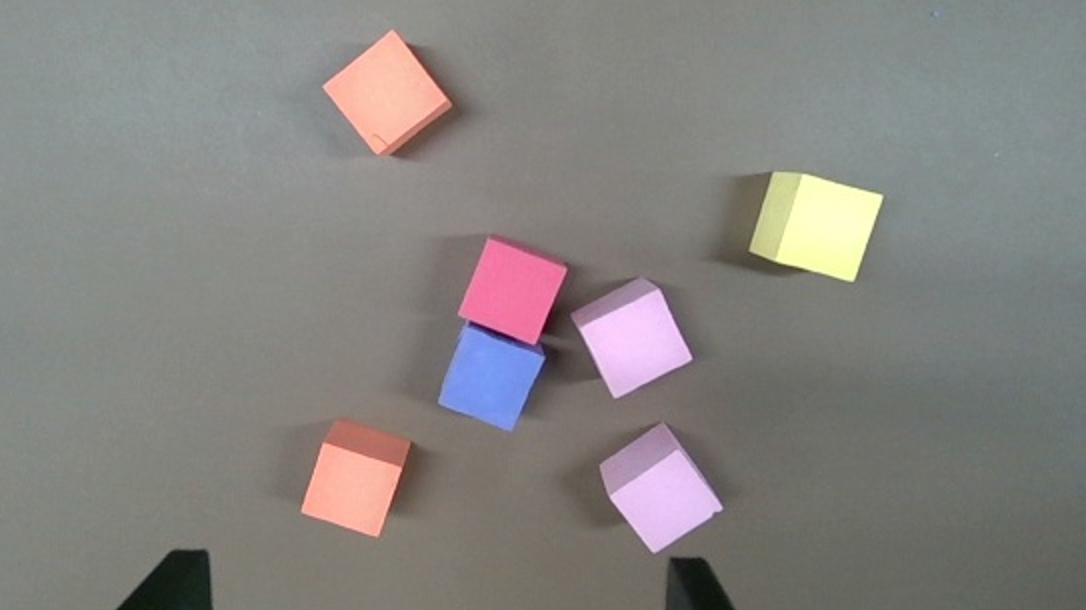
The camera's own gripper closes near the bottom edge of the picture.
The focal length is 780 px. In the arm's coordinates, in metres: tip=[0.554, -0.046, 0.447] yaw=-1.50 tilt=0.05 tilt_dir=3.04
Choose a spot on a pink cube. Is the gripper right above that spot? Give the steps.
Pink cube: at (515, 285)
Going straight down, the gripper lands at: (479, 314)
Offset right in the image ≈ 0.025 m
Offset up in the image ≈ 0.020 m
Image right, in the arm's axes = (cos(yaw), sin(yaw)) = (cos(-1.50), sin(-1.50)) = (0.071, -0.997)
Image up, in the arm's axes = (-sin(yaw), cos(yaw)) = (0.997, 0.071)
Move = offset right × image right + offset up × image up = 0.025 × (0.071, -0.997) + 0.020 × (0.997, 0.071) = (0.022, -0.024) m
Target = tip + move = (0.554, -0.046) + (0.022, -0.024) = (0.576, -0.070) m
Length of the move = √(0.022² + (-0.024)²) = 0.033 m
Lined up (within 0.02 m)? 0.033 ≥ 0.02, so no
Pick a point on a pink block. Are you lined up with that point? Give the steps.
Pink block: at (657, 487)
Going straight down, the gripper lands at: (479, 314)
Offset right in the image ≈ 0.129 m
Offset up in the image ≈ -0.132 m
Image right, in the arm's axes = (cos(yaw), sin(yaw)) = (cos(-1.50), sin(-1.50)) = (0.071, -0.997)
Image up, in the arm's axes = (-sin(yaw), cos(yaw)) = (0.997, 0.071)
Move = offset right × image right + offset up × image up = 0.129 × (0.071, -0.997) + (-0.132) × (0.997, 0.071) = (-0.122, -0.138) m
Target = tip + move = (0.554, -0.046) + (-0.122, -0.138) = (0.432, -0.184) m
Length of the move = √((-0.122)² + (-0.138)²) = 0.184 m
Lined up (within 0.02 m)? 0.184 ≥ 0.02, so no
